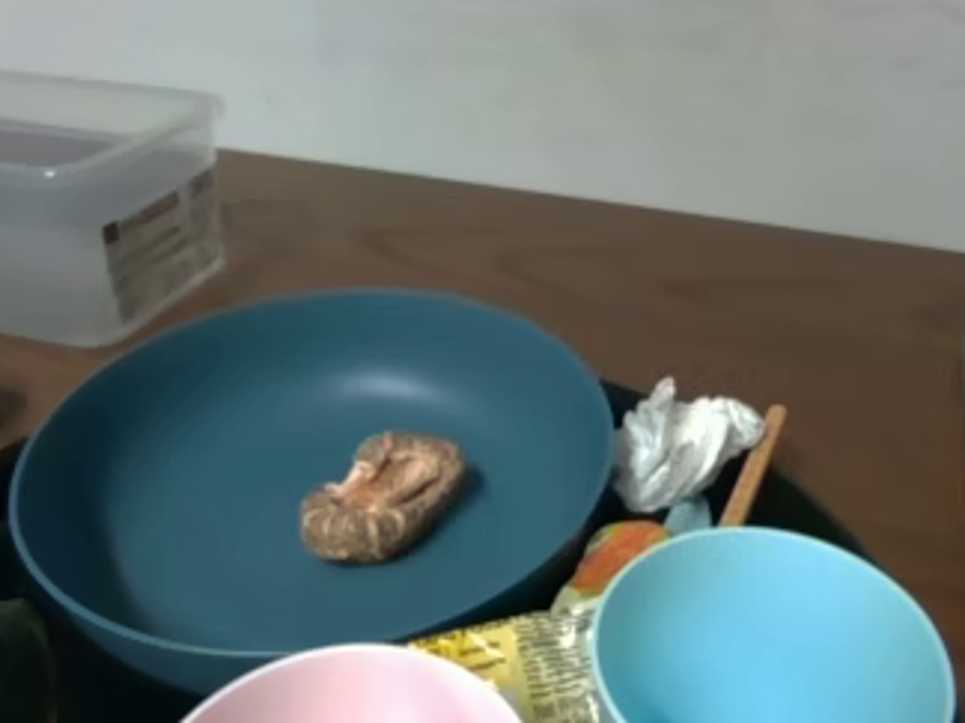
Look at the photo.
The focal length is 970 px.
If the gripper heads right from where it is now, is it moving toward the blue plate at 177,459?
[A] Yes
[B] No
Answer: [B]
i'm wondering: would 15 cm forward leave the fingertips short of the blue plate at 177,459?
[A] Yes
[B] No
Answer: [A]
